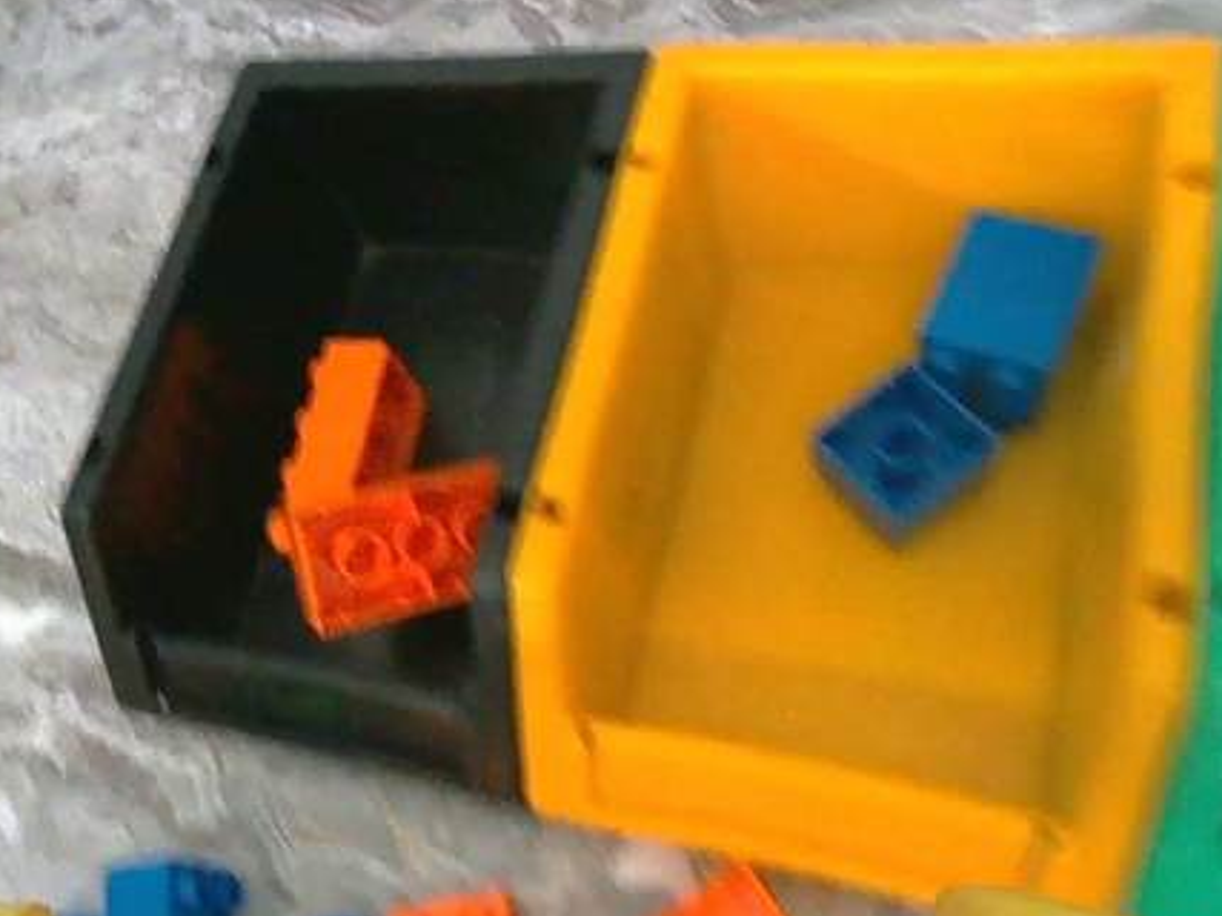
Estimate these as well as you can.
Is the black bin at <410, 204> found to the left or right of the yellow-orange bin at <754, 682> in this wrist-cam image?
1) left
2) right
=> 1
Is the yellow-orange bin at <754, 682> too wide to fit between the fingers when they open to 200 mm?
1) No
2) Yes
=> 1
quick one: in the image, would the yellow-orange bin at <754, 682> go down or up to get to the black bin at <410, 204>?
1) down
2) up
=> 2
